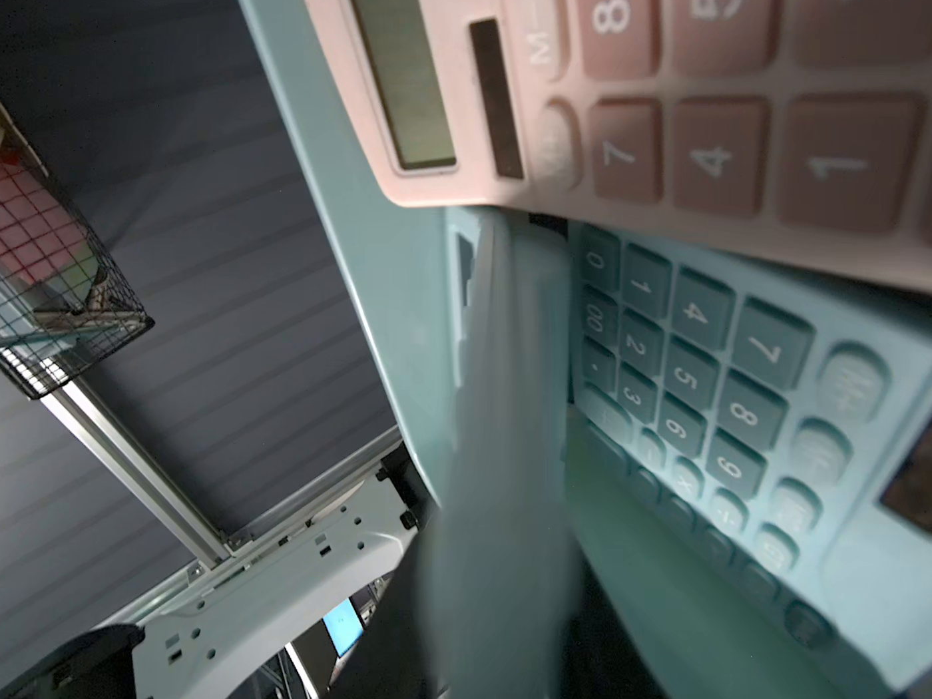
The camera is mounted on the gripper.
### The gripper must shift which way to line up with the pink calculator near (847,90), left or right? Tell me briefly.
Right for the pink calculator near (847,90).

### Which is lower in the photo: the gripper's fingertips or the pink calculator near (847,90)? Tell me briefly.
The gripper's fingertips are lower in the photo.

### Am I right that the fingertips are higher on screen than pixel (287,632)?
Yes.

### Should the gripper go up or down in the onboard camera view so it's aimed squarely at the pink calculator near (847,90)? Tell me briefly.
Up, in the image.

